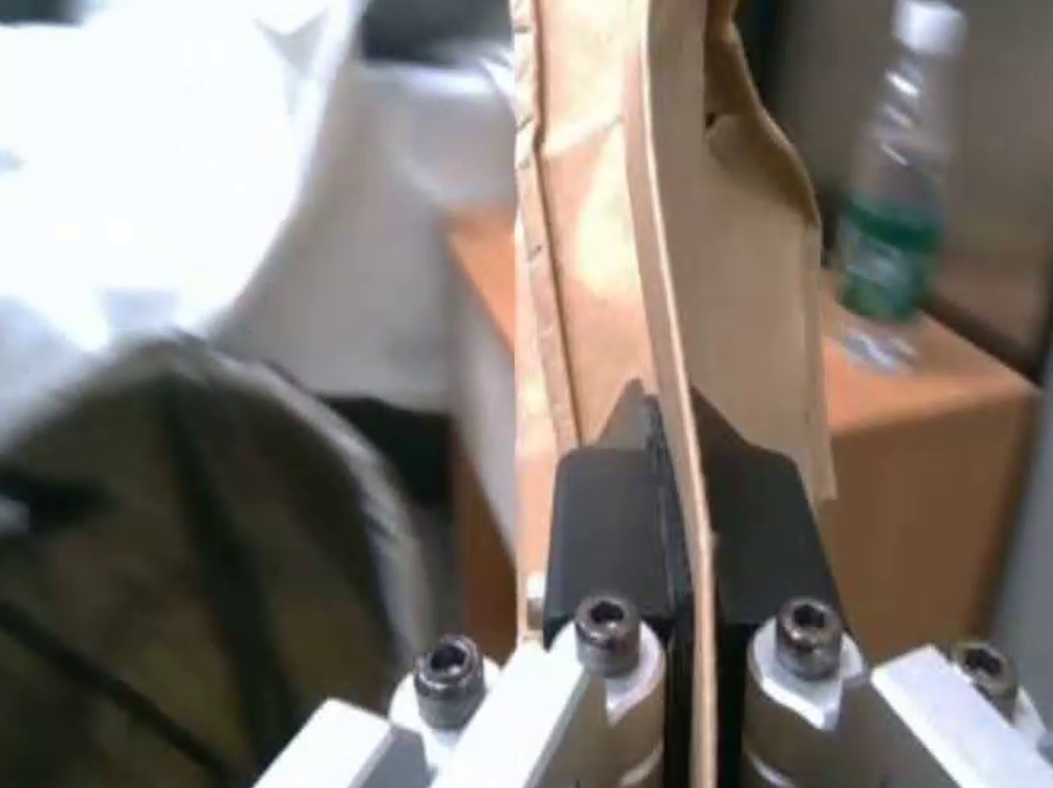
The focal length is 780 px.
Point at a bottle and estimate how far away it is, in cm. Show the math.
Pixel: (897, 198)
Opposite edges: (856, 150), (946, 168)
Size in pixels = √((946 - 856)² + (168 - 150)²) = 92 px
Real size ≈ 5.8 cm
Distance = focal length × real size / size in pixels = 780 × 5.8 / 92 = 49.2 cm
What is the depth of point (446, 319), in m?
0.763
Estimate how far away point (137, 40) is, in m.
0.603
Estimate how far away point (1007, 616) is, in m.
0.593
